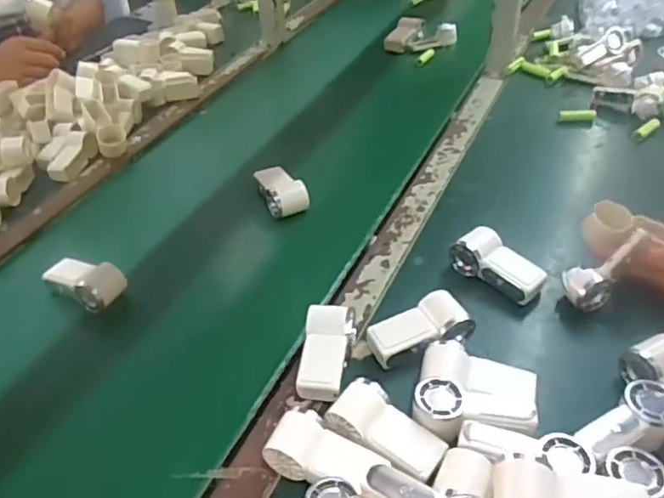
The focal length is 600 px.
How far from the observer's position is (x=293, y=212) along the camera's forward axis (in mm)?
727

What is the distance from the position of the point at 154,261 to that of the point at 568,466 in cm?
47.0

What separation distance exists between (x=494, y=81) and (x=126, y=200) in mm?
577

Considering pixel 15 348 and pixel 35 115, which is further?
pixel 35 115

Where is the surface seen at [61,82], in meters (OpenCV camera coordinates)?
(-0.405, -0.249, 0.878)

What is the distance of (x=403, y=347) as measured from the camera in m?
0.54

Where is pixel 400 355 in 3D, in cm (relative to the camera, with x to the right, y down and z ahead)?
(6.2, 9.6, 55.0)

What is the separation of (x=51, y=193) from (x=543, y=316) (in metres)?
0.64

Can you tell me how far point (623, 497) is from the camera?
1.330 ft

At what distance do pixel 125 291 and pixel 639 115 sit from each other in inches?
27.80

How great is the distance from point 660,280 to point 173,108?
70.2cm

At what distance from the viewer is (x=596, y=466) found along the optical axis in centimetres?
44.3

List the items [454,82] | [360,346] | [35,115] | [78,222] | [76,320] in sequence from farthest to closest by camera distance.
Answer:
[454,82] > [35,115] > [78,222] > [76,320] > [360,346]

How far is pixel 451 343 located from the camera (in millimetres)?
536

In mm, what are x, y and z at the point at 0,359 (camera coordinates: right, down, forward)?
(-335, 111, 588)

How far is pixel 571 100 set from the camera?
0.90m

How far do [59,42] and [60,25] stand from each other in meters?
0.03

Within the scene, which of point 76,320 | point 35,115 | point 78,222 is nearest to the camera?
point 76,320

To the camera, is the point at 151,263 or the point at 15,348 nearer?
the point at 15,348

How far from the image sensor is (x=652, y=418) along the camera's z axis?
0.47m

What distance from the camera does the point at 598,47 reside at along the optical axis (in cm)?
92.0

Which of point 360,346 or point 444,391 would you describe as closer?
point 444,391

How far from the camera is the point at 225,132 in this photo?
90.5cm
